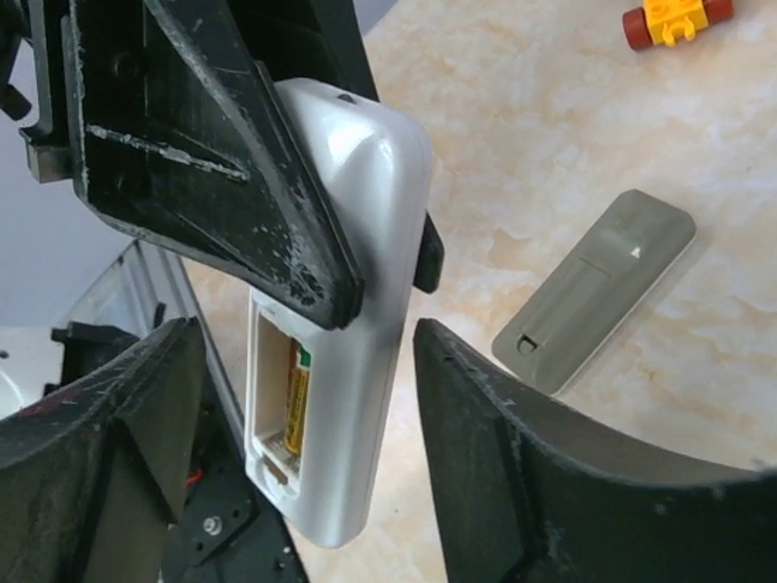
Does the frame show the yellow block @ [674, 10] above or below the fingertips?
In the frame, the yellow block @ [674, 10] is above the fingertips.
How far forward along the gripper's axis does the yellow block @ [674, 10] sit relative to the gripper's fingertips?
The yellow block @ [674, 10] is 28.7 cm ahead.
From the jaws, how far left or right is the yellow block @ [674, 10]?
Something like 23.3 cm to the right.
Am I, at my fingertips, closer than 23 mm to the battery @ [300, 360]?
Yep
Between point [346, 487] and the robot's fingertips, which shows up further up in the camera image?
In the camera image, the robot's fingertips appear further up.
